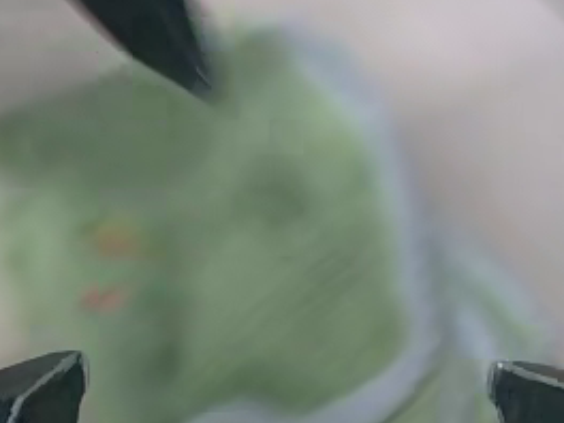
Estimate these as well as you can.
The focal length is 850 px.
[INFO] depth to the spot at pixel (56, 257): 22 cm
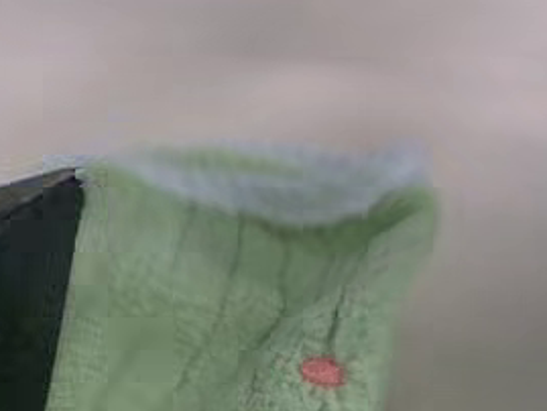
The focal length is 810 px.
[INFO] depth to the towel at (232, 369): 19 cm
